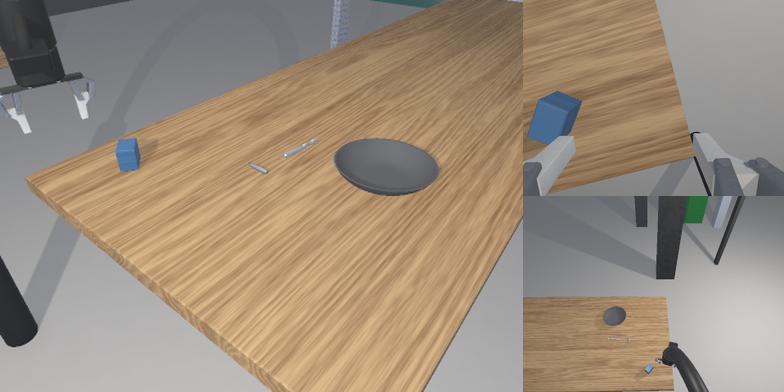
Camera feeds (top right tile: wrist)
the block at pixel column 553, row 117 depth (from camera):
172 millimeters
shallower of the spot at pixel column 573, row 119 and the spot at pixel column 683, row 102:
the spot at pixel column 573, row 119
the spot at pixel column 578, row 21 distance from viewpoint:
185 millimeters
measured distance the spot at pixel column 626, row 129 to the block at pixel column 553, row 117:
79 millimeters
